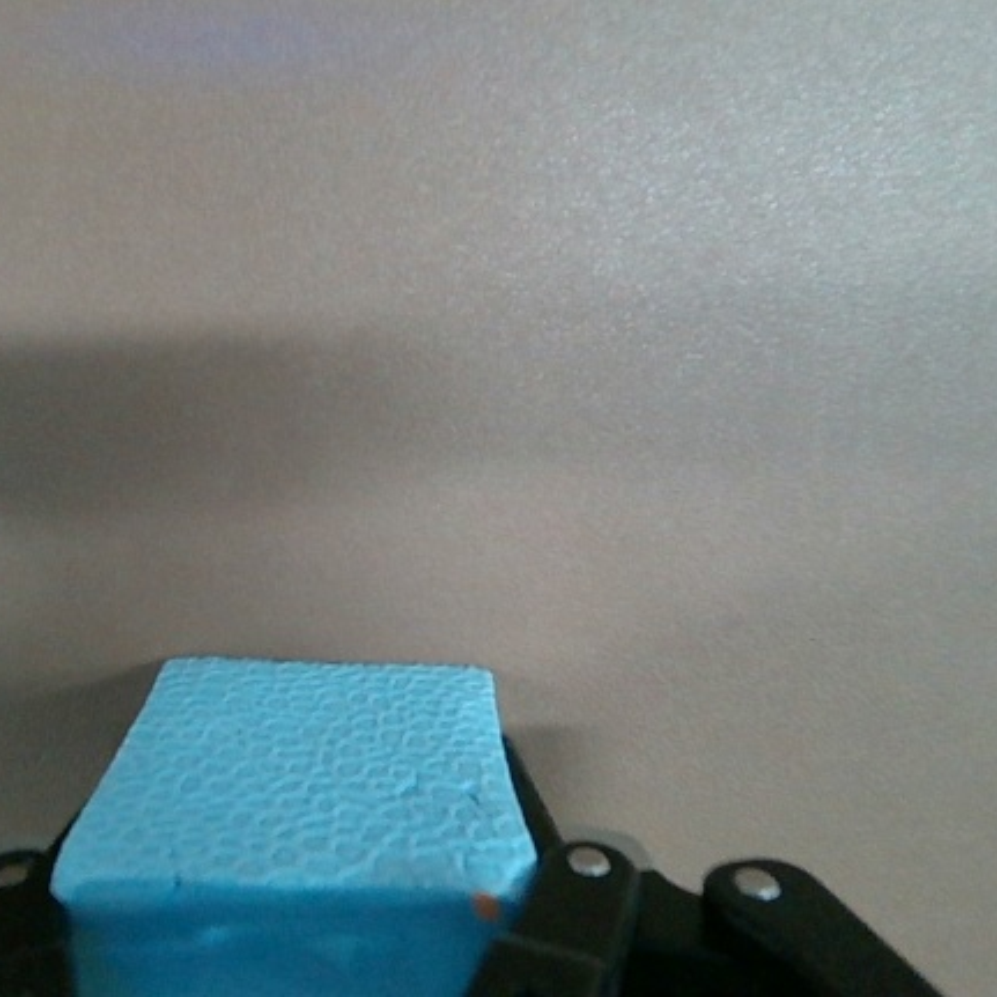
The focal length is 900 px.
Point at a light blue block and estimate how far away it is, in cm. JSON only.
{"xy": [297, 829], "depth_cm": 11.5}
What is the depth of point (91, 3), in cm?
14.2
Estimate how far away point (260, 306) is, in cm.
15.0
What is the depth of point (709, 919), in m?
0.105
